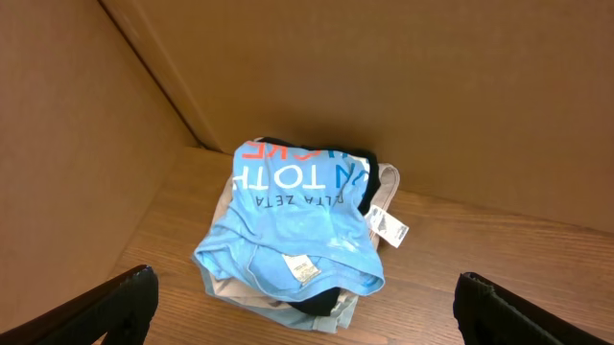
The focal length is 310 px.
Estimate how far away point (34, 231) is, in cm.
40.3
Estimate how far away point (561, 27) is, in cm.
25.6
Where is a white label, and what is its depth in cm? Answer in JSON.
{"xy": [303, 269], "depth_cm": 37.4}
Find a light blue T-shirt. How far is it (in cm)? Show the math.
Position in the image: (293, 216)
Endpoints: (285, 301), (303, 150)
Size in pixels = √((303 - 285)² + (301 - 150)²) = 152 px
Physical size ≈ 19.9 cm
Depth = focal length × physical size / size in pixels = 310 × 19.9 / 152 = 40.6 cm
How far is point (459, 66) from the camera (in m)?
0.316
